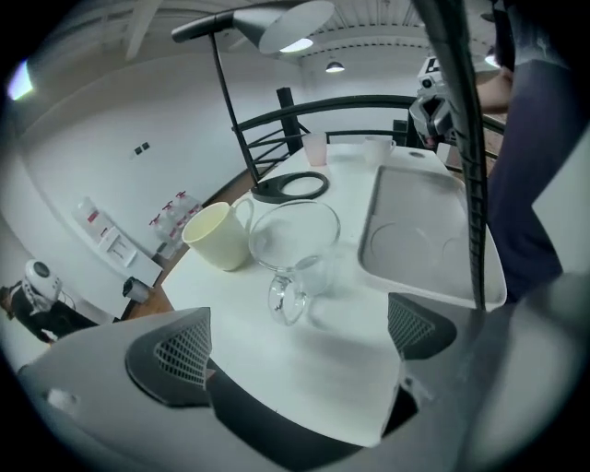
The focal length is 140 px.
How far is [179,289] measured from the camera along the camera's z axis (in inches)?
8.41

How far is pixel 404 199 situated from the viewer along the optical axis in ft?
0.734

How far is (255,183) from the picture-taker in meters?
0.366

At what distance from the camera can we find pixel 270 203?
0.334 meters

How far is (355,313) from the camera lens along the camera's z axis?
139mm

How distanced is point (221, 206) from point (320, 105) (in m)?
0.946

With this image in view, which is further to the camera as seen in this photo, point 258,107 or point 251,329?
point 258,107

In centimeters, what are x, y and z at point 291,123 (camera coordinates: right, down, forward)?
(-8.0, -153.1, 161.9)

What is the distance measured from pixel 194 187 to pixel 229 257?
2.384 metres

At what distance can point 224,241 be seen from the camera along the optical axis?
0.183 metres

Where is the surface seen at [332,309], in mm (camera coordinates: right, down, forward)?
(41, 89, 149)

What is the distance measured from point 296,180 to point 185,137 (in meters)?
2.385

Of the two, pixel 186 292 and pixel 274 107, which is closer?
pixel 186 292

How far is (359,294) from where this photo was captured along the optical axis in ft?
0.502

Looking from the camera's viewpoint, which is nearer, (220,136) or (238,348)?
(238,348)

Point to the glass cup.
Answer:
(293, 241)

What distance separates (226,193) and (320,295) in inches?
105.67

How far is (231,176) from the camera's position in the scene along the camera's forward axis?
2408 millimetres
